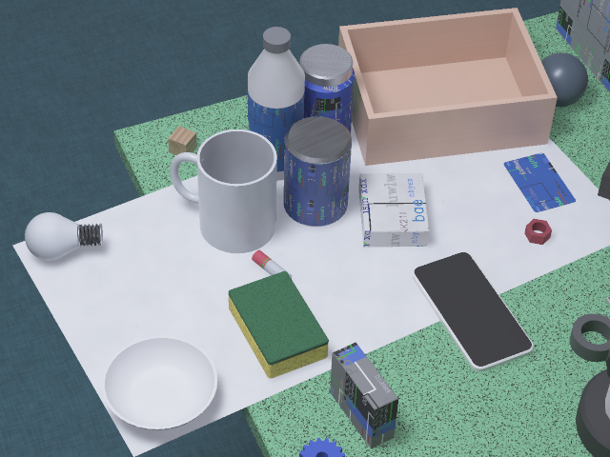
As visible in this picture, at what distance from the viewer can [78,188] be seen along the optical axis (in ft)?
8.98

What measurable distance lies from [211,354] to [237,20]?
165.0 cm

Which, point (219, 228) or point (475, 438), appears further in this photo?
point (219, 228)

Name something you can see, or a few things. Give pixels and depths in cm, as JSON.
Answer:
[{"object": "box", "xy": [363, 395], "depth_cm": 141.8}]

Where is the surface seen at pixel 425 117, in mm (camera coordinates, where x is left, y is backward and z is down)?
(-139, -1684, -128)

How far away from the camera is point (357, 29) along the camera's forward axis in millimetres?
1776

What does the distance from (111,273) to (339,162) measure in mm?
279

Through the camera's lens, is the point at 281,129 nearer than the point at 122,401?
No

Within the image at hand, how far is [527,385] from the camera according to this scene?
1.51 meters

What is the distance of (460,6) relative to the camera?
3128 mm

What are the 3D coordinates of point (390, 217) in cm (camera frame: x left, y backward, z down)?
(-9.6, -163.3, -1.2)

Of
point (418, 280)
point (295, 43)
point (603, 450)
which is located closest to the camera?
point (603, 450)

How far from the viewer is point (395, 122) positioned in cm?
168.0

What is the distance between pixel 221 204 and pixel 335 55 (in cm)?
23.4

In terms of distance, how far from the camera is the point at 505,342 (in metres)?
1.54

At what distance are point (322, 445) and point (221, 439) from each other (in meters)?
0.94

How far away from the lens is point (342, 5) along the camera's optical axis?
10.238 ft

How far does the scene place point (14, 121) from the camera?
2857mm
